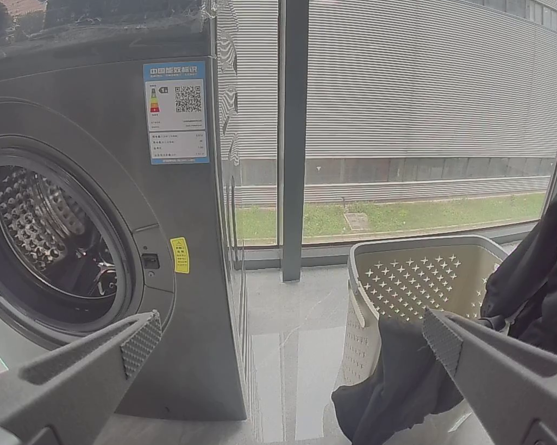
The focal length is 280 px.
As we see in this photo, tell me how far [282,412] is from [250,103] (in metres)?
0.868

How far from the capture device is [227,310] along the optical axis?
406mm

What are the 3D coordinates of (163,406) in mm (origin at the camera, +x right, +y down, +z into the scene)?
(-240, 399, 534)

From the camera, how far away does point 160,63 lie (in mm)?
244

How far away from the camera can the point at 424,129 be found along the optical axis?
36.84 inches

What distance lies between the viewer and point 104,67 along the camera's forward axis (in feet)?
0.782

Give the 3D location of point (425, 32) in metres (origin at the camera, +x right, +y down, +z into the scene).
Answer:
(0.516, -0.644, 0.763)

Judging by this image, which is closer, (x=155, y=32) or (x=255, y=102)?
(x=155, y=32)

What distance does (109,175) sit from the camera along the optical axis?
0.304 metres

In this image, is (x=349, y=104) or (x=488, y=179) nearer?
(x=349, y=104)

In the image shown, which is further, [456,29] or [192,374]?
[456,29]

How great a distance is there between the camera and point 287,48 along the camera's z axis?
67.2 cm

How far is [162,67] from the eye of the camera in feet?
0.806

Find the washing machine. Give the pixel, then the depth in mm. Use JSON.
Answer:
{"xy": [196, 338], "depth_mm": 430}

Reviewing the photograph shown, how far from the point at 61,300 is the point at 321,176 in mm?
849

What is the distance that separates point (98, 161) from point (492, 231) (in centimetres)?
151.1

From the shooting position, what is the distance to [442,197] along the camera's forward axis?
1.084 metres

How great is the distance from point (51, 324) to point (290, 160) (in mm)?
710
